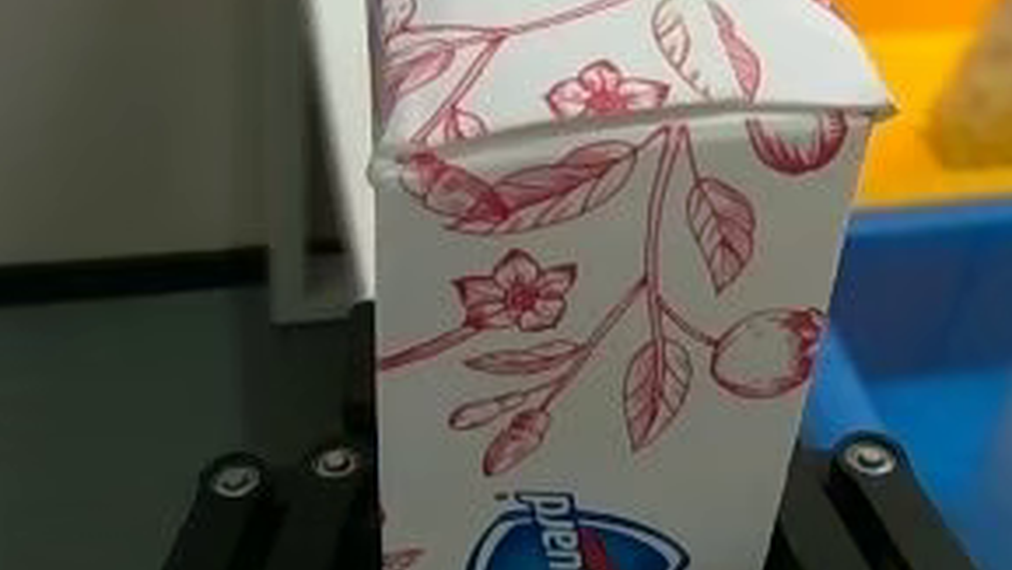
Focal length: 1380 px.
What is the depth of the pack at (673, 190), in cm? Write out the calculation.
Physical span: about 3.5 cm
Edges: (375, 201), (858, 184)
Span in the image = sqrt((858 - 375)^2 + (201 - 184)^2) = 483 px
Depth = focal length * physical span / span in the image = 1380 * 3.5 / 483 = 10.0 cm
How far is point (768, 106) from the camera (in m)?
0.095
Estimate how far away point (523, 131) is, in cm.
9.4
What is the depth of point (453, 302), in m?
0.101
